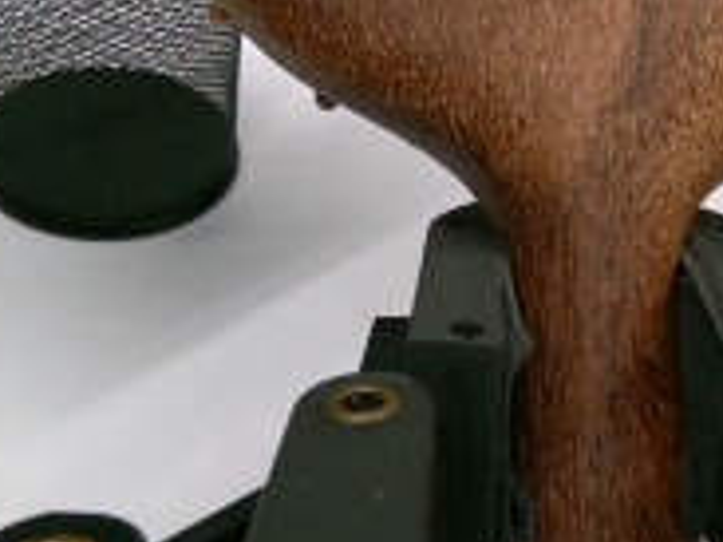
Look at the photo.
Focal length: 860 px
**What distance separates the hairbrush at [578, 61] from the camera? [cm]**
9.5 centimetres

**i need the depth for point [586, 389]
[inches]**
3.5 inches

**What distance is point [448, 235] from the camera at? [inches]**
4.1 inches

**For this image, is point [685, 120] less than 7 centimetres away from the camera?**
no

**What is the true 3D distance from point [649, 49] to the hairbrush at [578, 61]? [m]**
0.008 metres

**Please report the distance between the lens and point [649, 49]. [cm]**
9.4 centimetres

